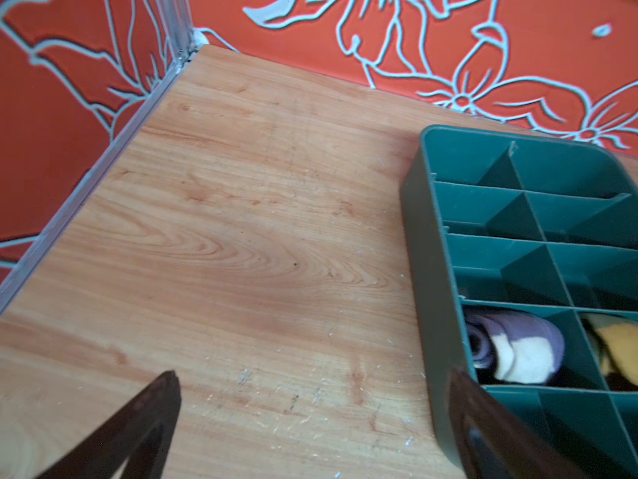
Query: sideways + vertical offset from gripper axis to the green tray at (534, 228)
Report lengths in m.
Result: The gripper should go 0.235 meters to the right and 0.035 meters down.
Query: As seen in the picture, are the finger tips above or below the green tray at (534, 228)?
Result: The finger tips appear below the green tray at (534, 228) in the picture.
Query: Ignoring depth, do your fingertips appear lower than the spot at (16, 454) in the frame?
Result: No.
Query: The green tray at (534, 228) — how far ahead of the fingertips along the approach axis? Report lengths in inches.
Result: Something like 7.3 inches.
